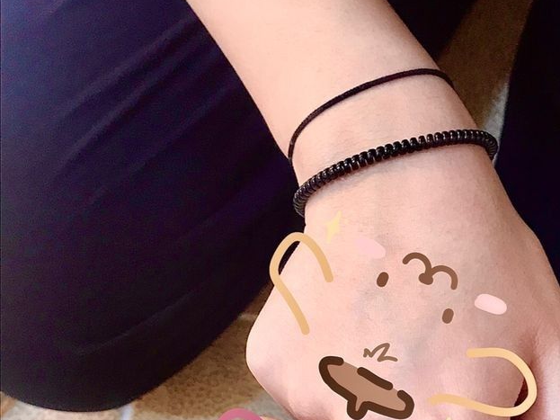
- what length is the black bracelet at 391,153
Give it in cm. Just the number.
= 6
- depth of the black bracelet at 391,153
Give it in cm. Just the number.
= 34
